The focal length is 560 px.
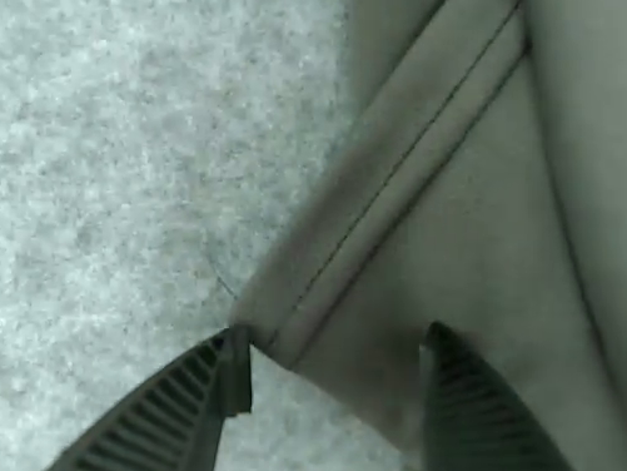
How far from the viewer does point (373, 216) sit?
0.397ft

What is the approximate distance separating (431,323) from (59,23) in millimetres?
105

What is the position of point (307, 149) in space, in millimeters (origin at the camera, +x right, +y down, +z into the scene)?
(-1, -19, 129)

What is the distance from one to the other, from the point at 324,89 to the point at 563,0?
51 mm

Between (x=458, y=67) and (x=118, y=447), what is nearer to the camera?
(x=118, y=447)

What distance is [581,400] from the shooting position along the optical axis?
12.8cm

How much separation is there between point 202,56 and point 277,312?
0.06 meters

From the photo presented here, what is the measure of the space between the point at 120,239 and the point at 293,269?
4.1 cm

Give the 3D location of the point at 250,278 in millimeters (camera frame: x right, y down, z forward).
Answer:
(-14, 10, 126)

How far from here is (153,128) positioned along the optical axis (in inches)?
4.97

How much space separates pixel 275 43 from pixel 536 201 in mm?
67

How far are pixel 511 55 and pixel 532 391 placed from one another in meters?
0.07

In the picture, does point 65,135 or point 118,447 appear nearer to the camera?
point 118,447

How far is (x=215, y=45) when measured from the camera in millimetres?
126

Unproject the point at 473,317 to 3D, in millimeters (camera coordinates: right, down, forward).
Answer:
(35, 18, 126)

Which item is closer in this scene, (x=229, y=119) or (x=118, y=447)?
(x=118, y=447)

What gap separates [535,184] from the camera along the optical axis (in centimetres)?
12.6

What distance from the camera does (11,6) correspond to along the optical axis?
123 millimetres

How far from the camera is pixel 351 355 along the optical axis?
12.4 centimetres

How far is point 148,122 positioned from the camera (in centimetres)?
12.6

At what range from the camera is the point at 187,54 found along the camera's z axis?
126 millimetres
